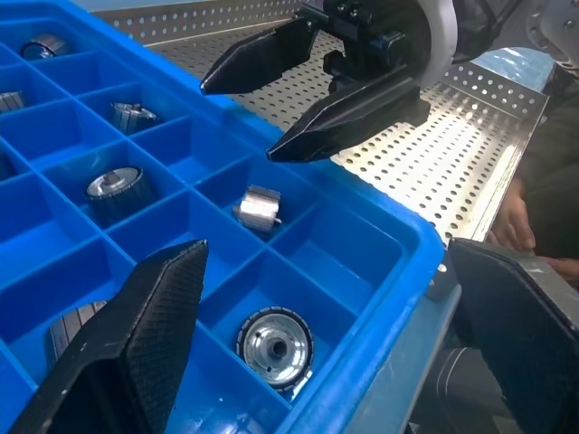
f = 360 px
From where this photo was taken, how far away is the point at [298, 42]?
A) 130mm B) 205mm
B
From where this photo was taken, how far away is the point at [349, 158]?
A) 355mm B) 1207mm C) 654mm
A
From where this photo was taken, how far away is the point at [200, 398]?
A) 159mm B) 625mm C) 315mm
A
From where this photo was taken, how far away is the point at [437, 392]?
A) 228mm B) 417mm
B
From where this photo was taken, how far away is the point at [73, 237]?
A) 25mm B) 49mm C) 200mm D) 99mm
C
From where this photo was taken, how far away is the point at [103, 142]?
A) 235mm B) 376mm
A
